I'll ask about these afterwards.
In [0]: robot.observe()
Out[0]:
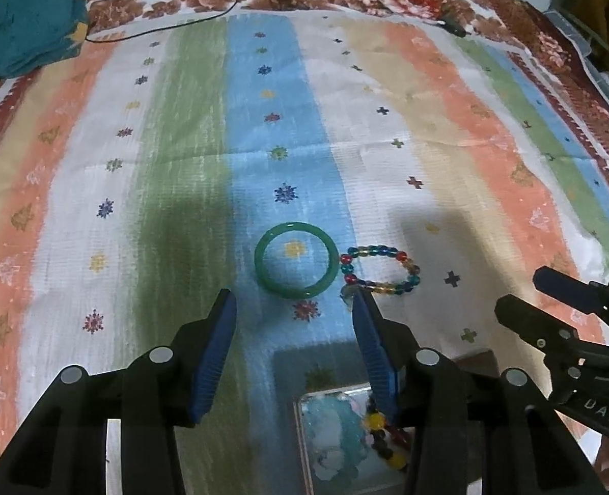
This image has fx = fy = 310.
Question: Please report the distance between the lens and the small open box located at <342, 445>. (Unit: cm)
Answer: Looks like 20.2 cm.

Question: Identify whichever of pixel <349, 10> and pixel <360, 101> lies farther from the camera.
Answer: Pixel <349, 10> is more distant.

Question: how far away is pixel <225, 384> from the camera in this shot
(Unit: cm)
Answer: Its depth is about 21.5 cm.

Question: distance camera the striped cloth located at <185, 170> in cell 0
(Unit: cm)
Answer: The striped cloth located at <185, 170> in cell 0 sits about 30.6 cm away.

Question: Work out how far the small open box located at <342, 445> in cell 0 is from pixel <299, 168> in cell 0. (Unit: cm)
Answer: Best guess: 26.3 cm.

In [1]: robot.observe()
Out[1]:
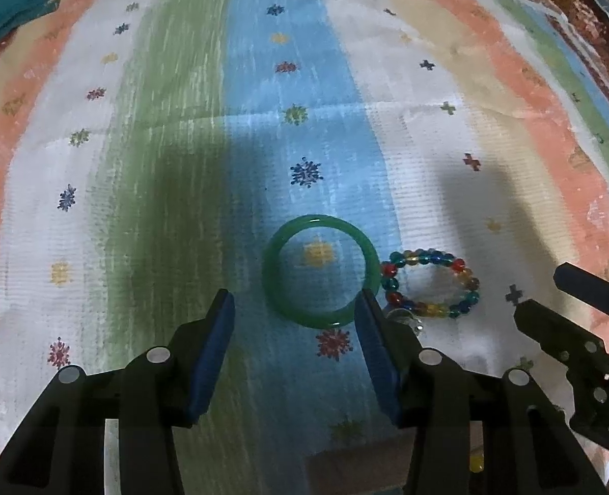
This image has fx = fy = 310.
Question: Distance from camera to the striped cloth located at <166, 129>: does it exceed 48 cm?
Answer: no

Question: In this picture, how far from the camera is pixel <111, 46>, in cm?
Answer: Estimated at 24.6 cm.

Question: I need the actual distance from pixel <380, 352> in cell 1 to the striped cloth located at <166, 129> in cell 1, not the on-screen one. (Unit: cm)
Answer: I get 22.3 cm.

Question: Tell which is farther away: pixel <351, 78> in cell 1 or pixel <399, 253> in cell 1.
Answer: It would be pixel <351, 78> in cell 1.

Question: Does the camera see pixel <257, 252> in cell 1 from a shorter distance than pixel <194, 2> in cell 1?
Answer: yes

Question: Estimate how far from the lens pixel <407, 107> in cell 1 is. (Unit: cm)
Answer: The depth is 24.3 cm.

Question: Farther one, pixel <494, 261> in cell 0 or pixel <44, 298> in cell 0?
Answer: Pixel <494, 261> in cell 0 is the farther one.

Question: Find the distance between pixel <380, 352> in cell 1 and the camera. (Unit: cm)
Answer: The camera is 8.8 cm from pixel <380, 352> in cell 1.

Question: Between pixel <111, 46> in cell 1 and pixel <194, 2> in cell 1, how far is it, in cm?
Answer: Just about 11.7 cm.

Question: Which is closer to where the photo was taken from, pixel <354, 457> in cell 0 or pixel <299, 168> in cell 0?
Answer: Pixel <354, 457> in cell 0 is in front.

